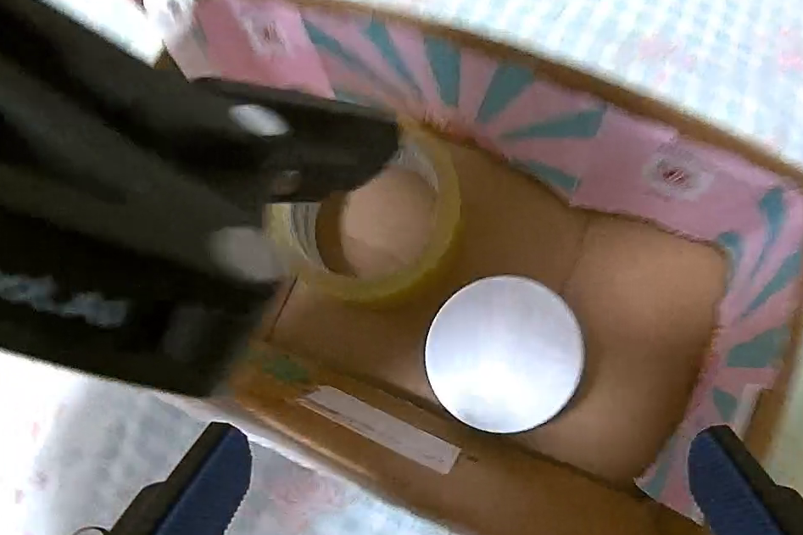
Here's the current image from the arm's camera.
If the white round lid at (504, 354) had to go to where the cardboard box at (551, 493) is, what would the move be in the camera's left/right, up/down and forward/back directions?
[A] 0.017 meters right, 0.051 meters down, 0.022 meters back
[B] 0.017 meters right, 0.051 meters up, 0.022 meters back
A
Would the robot find the white round lid too wide for its fingers, which open to 0.12 meters?
[A] Yes
[B] No
B
